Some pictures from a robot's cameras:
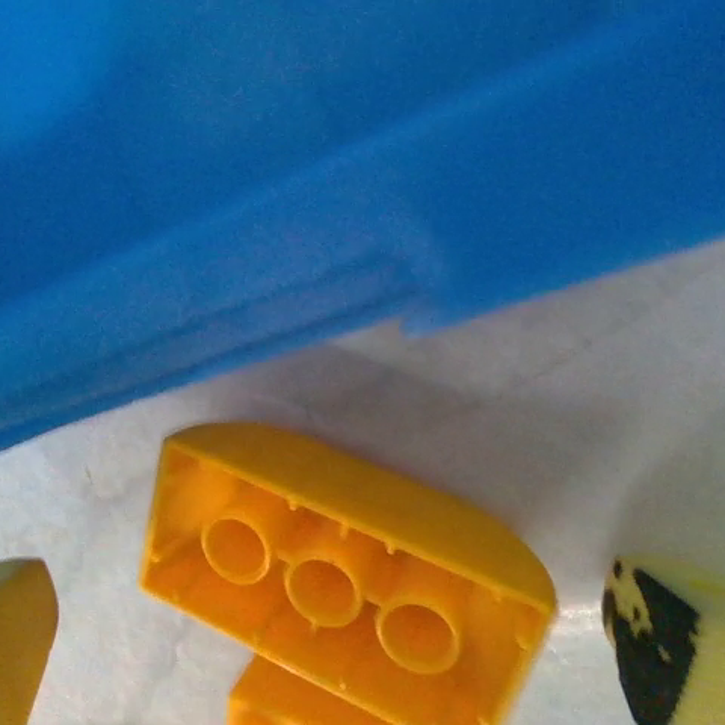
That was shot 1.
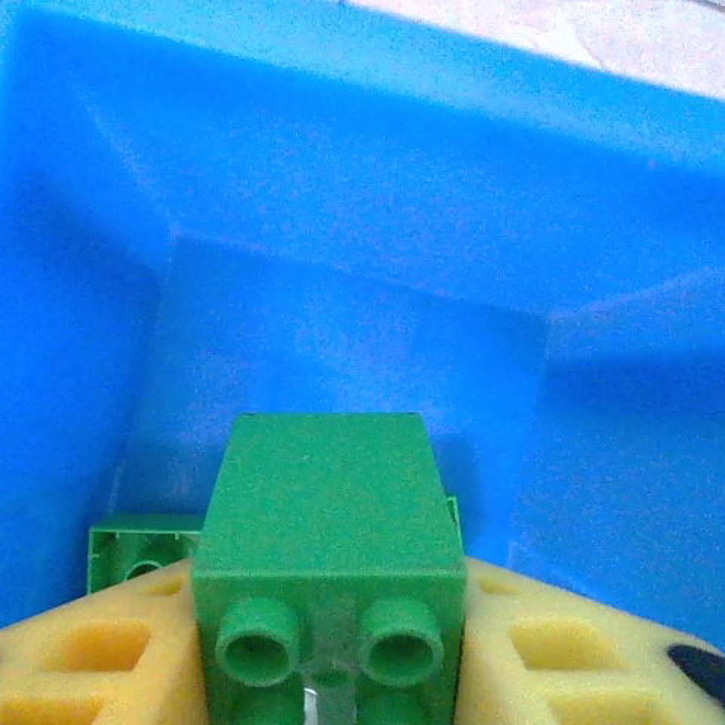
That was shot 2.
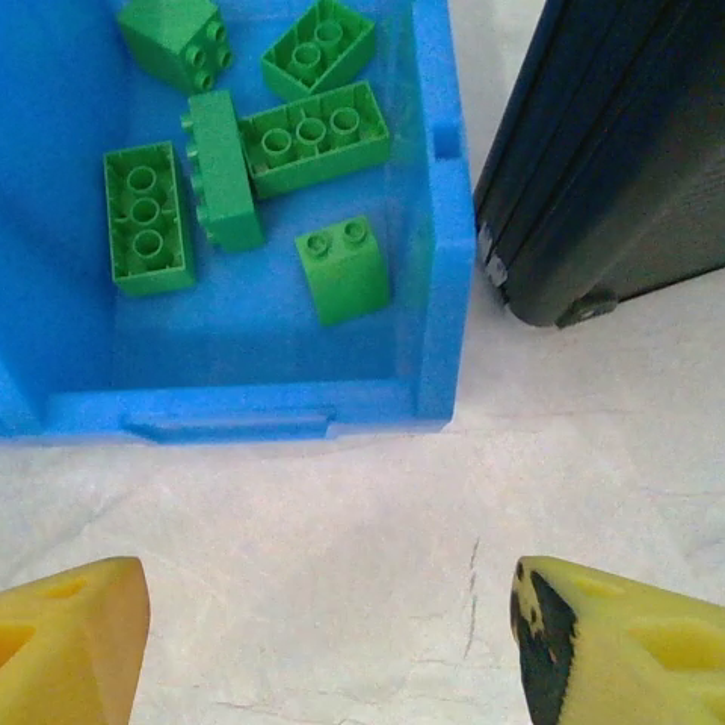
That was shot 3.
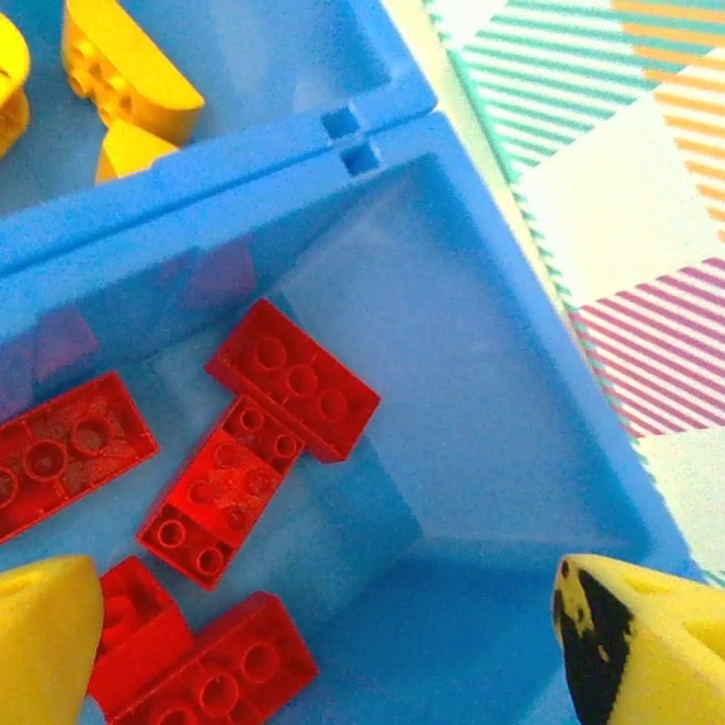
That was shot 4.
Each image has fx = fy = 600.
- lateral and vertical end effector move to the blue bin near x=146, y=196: left: 3.9 centimetres and up: 4.9 centimetres
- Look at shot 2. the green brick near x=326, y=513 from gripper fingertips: 2.4 centimetres
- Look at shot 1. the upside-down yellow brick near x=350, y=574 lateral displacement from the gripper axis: right: 0.3 centimetres
